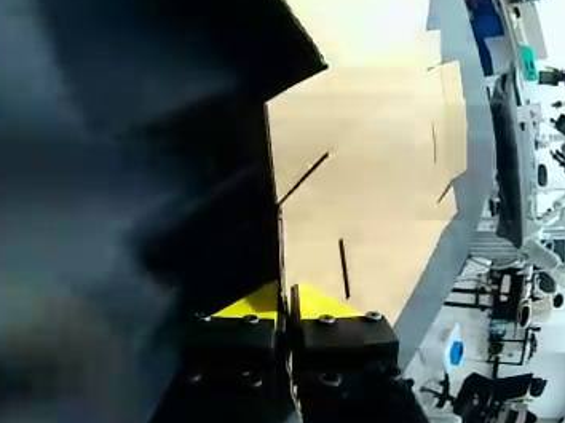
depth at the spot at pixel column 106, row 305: 4.2 inches
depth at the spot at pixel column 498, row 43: 130.3 inches
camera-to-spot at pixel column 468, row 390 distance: 100.9 inches
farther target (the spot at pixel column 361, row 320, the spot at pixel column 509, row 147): the spot at pixel column 509, row 147
